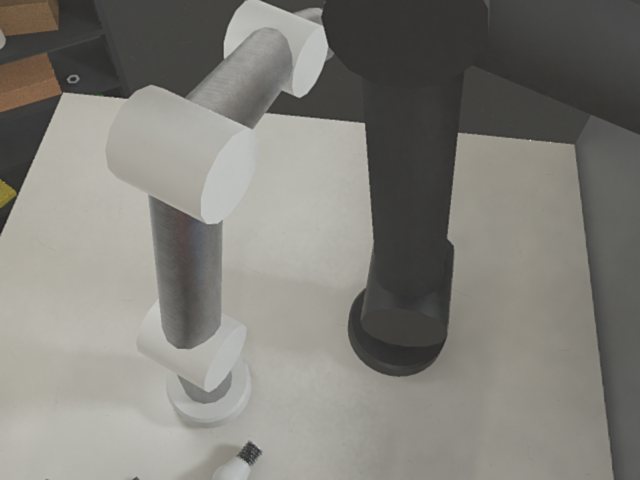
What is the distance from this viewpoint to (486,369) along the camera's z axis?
0.907m

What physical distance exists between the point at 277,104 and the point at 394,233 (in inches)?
55.22

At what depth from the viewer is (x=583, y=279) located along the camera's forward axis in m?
0.985

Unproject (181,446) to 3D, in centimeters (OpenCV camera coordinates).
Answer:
(-18.0, 26.8, 84.3)

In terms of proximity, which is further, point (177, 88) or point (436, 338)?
point (177, 88)

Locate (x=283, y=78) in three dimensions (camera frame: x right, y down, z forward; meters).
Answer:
(-0.038, -0.169, 0.678)

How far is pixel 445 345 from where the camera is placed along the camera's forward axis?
92.4 cm

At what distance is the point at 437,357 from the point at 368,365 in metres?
0.099

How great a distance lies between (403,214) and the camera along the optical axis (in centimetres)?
61.5

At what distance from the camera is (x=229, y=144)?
492 mm

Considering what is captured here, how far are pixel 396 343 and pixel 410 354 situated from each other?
6.1 cm

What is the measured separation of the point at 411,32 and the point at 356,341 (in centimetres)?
54.7

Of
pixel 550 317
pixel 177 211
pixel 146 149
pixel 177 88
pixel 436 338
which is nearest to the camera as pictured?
pixel 146 149

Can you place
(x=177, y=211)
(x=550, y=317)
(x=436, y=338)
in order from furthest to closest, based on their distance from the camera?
(x=550, y=317), (x=436, y=338), (x=177, y=211)

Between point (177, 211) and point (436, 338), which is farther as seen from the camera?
point (436, 338)

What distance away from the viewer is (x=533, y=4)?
1.378ft

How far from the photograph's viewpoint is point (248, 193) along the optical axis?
1.054 m

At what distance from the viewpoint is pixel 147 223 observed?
1020mm

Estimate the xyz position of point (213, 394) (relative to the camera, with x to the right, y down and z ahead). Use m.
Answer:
(-0.134, 0.194, 0.814)

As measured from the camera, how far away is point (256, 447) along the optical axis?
81.4cm

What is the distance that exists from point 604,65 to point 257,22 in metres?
0.400

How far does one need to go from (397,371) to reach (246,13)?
1.620ft

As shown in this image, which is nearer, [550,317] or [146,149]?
[146,149]
